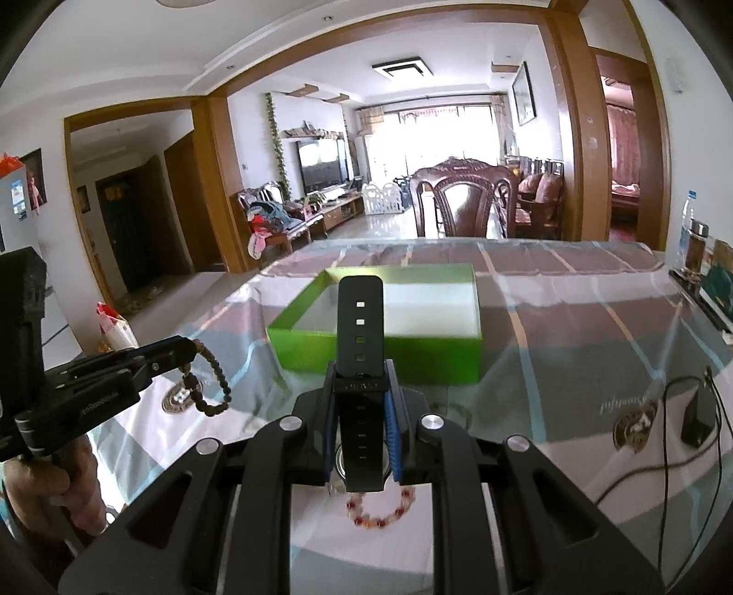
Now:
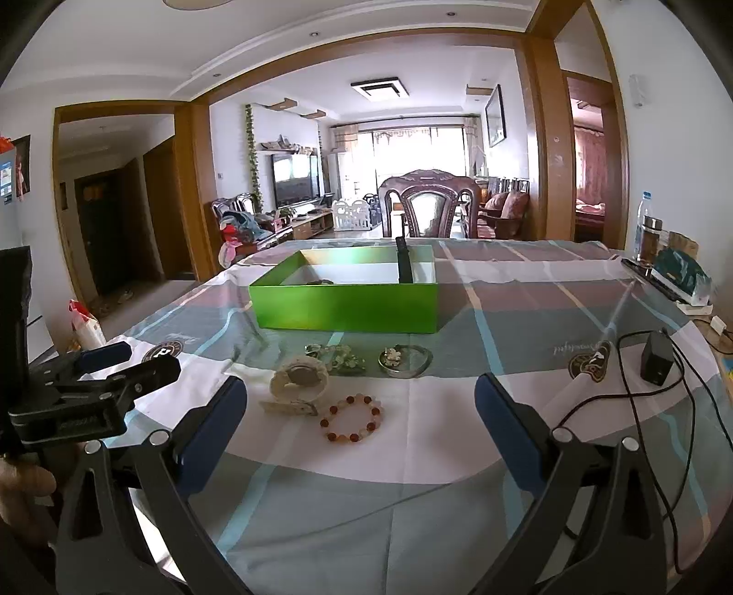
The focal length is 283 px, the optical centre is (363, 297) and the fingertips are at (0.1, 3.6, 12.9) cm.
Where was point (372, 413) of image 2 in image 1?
[402, 497]
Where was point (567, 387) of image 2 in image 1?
[610, 462]
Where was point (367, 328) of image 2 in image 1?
[400, 376]
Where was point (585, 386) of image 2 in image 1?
[627, 460]
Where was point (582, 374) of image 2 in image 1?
[627, 446]
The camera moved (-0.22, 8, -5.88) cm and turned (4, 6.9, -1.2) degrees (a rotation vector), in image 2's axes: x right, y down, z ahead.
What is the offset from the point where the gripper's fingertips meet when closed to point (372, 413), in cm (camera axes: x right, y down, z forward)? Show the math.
Same point in image 1: (402, 497)
Lens distortion: too large to triangulate
Estimated depth ≈ 25.5 cm
Right of the camera ≈ 1.0 cm
Down from the camera ≈ 11.2 cm
Offset = (right, down, depth) − fingertips = (1.0, 11.2, 25.5) − (0.1, 3.6, 12.9) = (0.9, 7.6, 12.6) cm
If I closed now, would that point be between the fingertips? no
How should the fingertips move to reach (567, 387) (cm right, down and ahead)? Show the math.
Same point in image 1: (610, 462)
Lens distortion: too large to triangulate
Estimated depth ≈ 23.1 cm
Right of the camera ≈ 21.7 cm
Down from the camera ≈ 9.6 cm
Offset = (right, down, depth) − fingertips = (21.7, 9.6, 23.1) − (0.1, 3.6, 12.9) = (21.6, 6.0, 10.2) cm
If I closed now, would that point be between the fingertips? no
